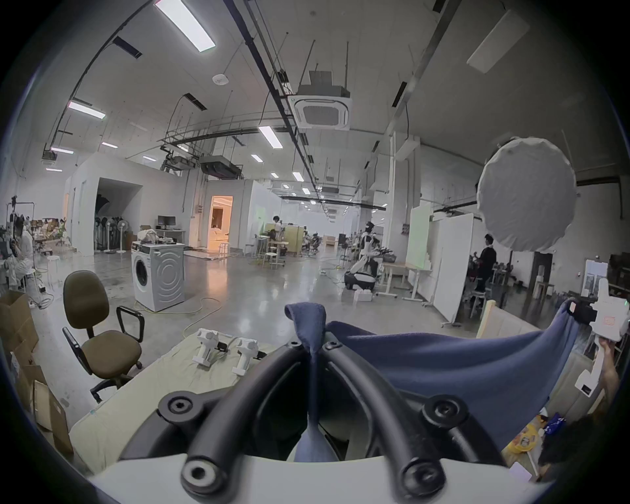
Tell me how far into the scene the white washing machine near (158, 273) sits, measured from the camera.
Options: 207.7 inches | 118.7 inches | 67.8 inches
67.8 inches
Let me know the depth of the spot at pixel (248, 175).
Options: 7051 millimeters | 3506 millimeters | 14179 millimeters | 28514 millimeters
7051 millimeters
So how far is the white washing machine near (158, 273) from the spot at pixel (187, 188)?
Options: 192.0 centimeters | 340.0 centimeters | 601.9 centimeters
601.9 centimeters
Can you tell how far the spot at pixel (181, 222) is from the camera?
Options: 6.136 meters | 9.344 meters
6.136 meters
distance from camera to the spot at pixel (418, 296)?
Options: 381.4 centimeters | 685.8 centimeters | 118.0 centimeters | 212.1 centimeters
381.4 centimeters
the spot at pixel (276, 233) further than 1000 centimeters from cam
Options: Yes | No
No
